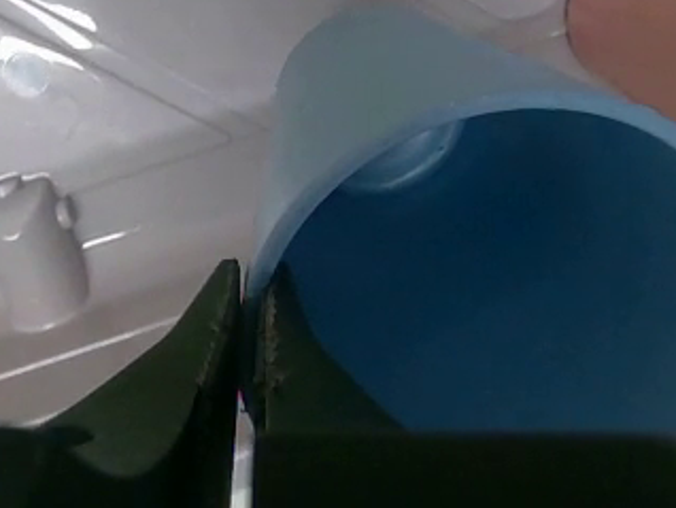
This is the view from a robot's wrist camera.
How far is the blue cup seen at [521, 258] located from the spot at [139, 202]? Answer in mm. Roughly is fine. 154 millimetres
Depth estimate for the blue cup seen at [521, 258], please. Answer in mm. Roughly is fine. 211 millimetres
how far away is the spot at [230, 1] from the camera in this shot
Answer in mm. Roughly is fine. 284 millimetres
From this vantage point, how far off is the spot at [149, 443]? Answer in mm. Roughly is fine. 72 millimetres
